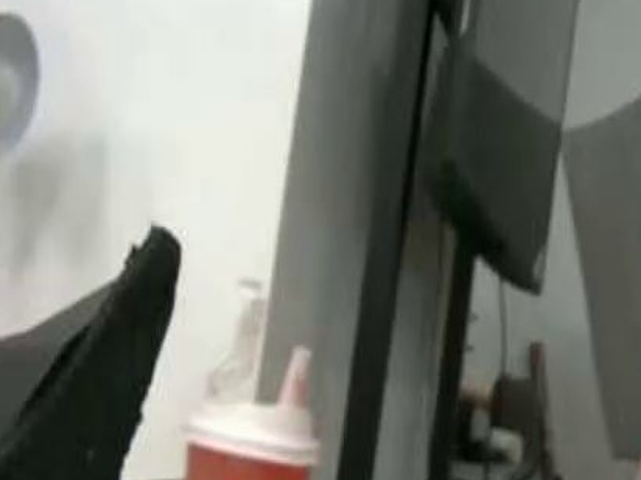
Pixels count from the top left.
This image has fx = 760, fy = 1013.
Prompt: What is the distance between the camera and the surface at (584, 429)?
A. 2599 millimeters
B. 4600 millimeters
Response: A.

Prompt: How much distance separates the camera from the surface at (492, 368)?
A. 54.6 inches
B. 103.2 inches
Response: B.

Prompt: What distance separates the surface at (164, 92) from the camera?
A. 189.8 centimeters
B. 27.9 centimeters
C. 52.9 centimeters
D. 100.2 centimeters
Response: D.

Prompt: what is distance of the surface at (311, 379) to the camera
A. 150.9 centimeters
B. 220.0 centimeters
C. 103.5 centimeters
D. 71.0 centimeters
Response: C.

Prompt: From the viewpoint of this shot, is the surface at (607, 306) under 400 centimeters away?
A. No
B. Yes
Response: B.

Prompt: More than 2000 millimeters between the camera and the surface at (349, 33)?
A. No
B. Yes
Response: A.

